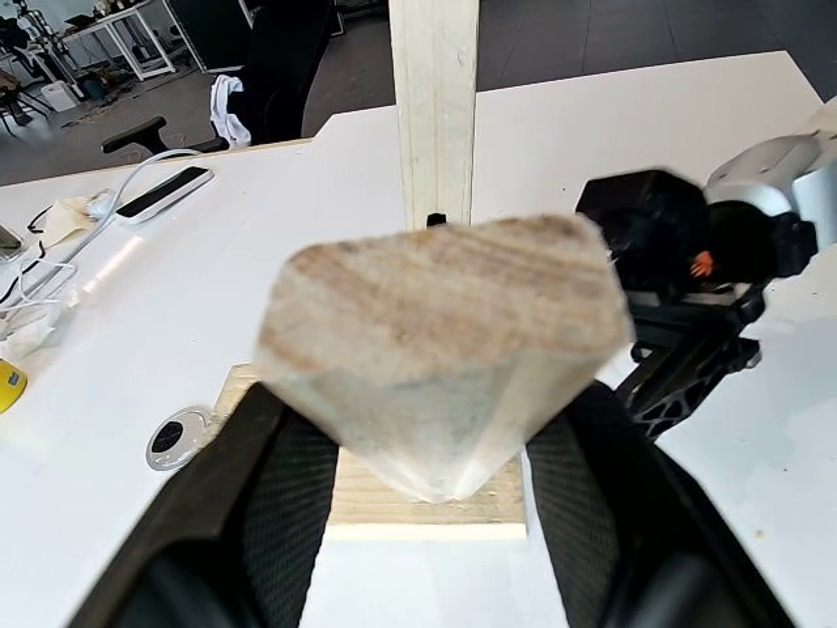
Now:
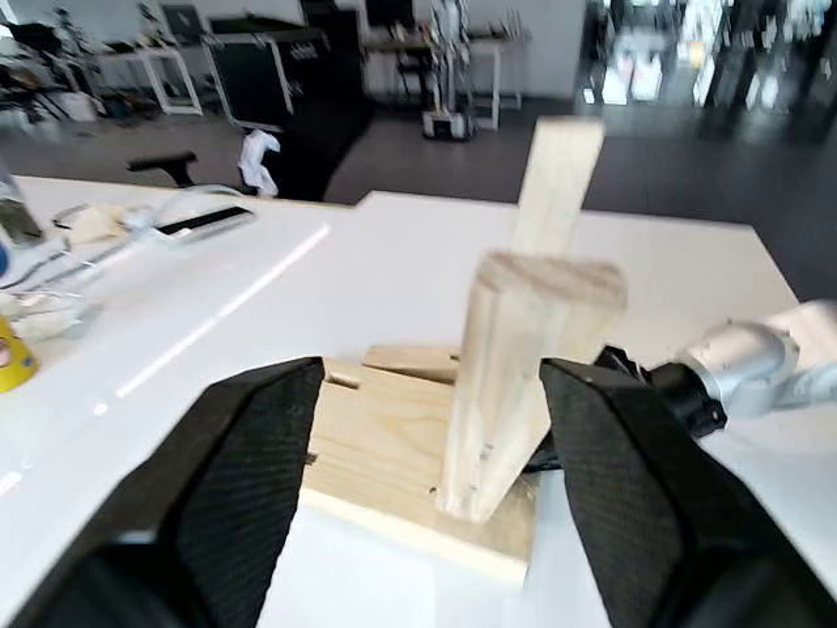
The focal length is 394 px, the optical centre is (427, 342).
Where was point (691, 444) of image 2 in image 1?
on the gripper
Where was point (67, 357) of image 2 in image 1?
[50, 367]
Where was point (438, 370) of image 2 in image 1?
hidden
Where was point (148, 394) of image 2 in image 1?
[123, 392]
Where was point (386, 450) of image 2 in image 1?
hidden
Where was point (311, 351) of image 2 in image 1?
hidden
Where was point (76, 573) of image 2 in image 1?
on the gripper
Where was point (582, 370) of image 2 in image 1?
on the gripper
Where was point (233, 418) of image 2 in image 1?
on the gripper
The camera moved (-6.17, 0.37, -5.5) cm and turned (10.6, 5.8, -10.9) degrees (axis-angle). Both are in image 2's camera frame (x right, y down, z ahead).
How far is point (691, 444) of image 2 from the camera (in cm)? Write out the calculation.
Same point in image 1: it moves with the camera, so can't triangulate
Depth by eye ≈ 6.0 cm
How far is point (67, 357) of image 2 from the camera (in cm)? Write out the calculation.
Same point in image 1: (50, 367)
Lens distortion: small
Corrected for the turn = (50, 367) rotated by (-10.6, -5.8, 10.9) degrees = (-45, 362)
Parallax in x = -45 − 67 = -112 px
Pixels from centre = -45 − 427 = -472 px
Depth = (focal length × move right − pixels from centre × move ahead) / parallax = (394 × (-6.17) − (-472) × (-5.5)) / (-112) = (-2430.98 − 2596) / (-112) = -5026.98 / (-112) = 44.9 cm
